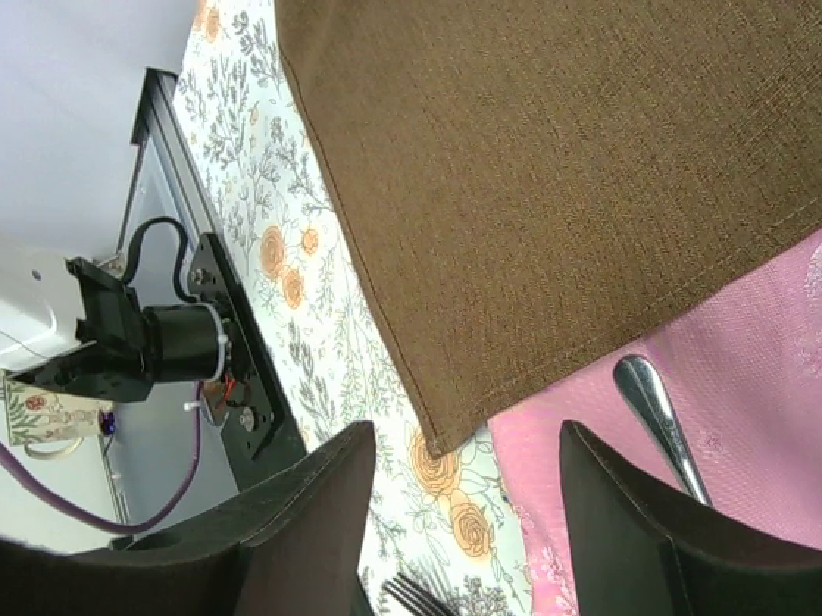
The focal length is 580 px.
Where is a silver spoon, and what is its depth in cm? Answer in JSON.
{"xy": [658, 421], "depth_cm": 20.6}
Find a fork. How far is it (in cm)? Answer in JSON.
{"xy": [438, 615], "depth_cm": 30.2}
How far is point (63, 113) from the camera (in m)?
0.58
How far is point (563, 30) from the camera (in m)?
0.23
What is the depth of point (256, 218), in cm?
43.6
